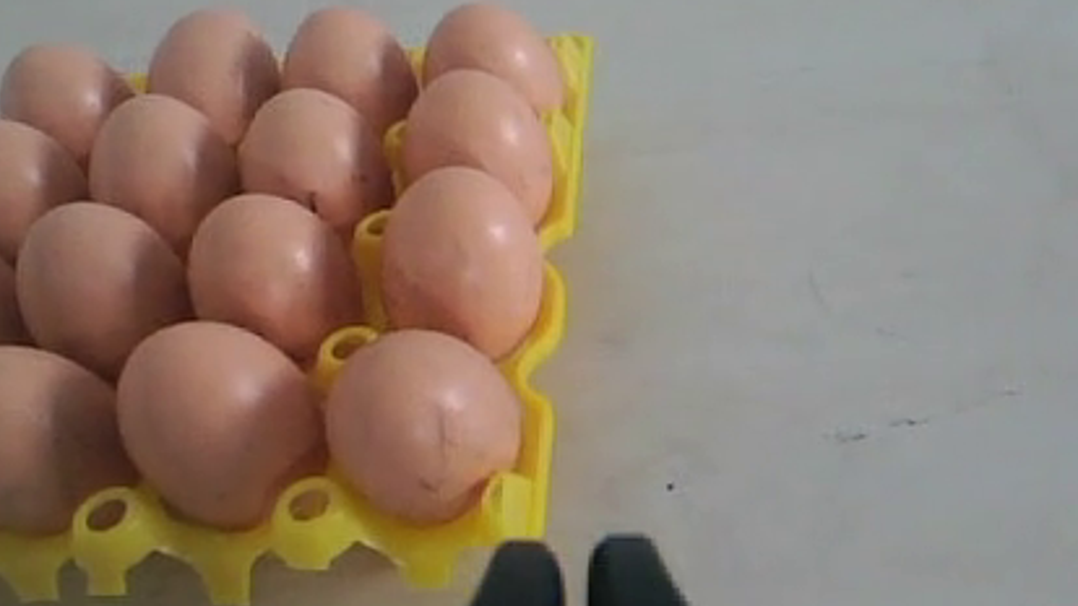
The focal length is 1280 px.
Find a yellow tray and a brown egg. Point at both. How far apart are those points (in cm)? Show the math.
Yellow tray: pixel (123, 526), depth ≈ 29.0 cm
Brown egg: pixel (220, 422), depth ≈ 29.1 cm
Difference across the image ≈ 3.1 cm
Depth difference = 29.1 - 29.0 = 0.1 cm
Distance = √(difference across the image² + depth difference²) = √(3.1² + 0.1²) = 3.1 cm
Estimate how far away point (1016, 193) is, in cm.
40.6
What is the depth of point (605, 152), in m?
0.454
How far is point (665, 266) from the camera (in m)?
0.402
